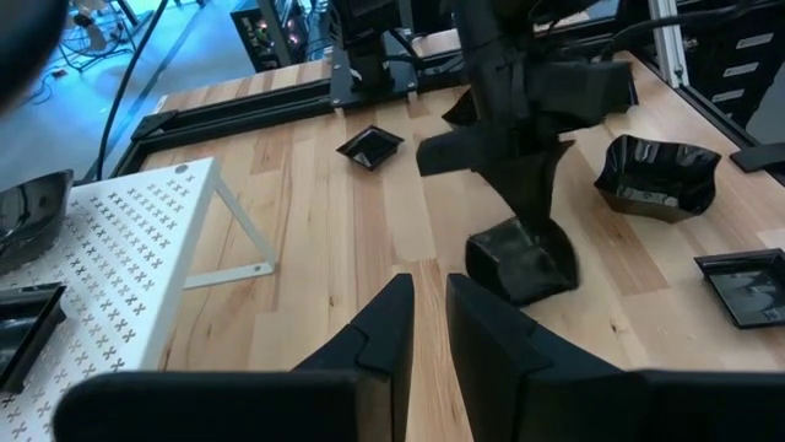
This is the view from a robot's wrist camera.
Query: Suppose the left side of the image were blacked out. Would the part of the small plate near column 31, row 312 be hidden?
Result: Yes
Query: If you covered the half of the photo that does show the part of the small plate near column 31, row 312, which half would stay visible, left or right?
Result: Right
